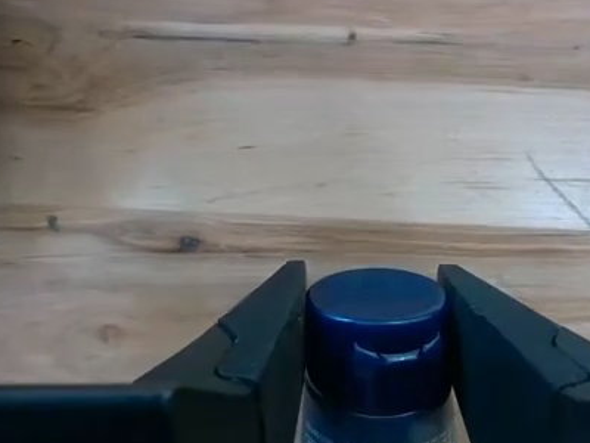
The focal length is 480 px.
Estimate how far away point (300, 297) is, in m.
0.087
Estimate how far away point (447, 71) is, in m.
0.114
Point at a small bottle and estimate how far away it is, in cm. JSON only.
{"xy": [378, 381], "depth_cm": 8.2}
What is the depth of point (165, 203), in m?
0.117
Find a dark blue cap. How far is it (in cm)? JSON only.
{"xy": [375, 309], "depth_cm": 8.6}
